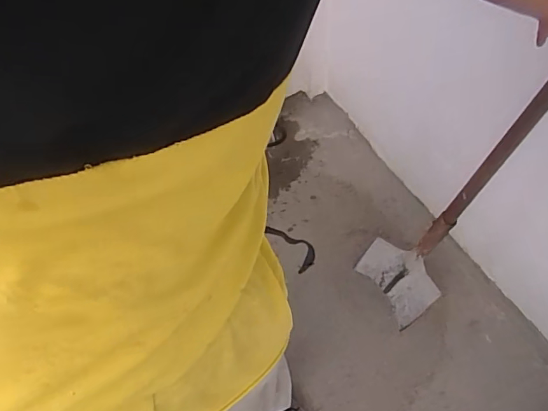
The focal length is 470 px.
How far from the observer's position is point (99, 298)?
266mm

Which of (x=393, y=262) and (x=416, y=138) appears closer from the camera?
(x=393, y=262)

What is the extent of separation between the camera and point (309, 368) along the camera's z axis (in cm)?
119.8

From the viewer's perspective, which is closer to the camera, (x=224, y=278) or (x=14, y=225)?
(x=14, y=225)

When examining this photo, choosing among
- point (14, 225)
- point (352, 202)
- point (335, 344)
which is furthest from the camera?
point (352, 202)

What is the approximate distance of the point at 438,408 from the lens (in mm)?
1154

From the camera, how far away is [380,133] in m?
1.627

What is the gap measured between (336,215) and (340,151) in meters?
0.278

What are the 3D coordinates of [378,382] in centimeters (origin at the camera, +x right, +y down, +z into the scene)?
(27.5, 46.4, 118.4)

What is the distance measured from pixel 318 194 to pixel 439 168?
38.4cm

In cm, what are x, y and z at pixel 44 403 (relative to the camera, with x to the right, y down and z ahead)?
(-14.5, 12.7, 30.6)

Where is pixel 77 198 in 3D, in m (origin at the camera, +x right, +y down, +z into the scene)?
(-0.090, -0.002, 0.227)

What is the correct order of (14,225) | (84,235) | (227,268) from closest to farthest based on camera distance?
(14,225), (84,235), (227,268)

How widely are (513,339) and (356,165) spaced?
0.731 meters

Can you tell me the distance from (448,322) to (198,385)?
111.7cm

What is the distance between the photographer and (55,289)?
25.5cm

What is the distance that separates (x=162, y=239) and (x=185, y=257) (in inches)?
1.10

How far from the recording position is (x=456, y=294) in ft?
4.441

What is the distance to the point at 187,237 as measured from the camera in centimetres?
29.2

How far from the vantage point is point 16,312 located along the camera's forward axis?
263mm

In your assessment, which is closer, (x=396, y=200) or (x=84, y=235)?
(x=84, y=235)

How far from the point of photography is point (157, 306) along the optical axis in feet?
0.953

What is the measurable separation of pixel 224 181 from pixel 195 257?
0.053 metres
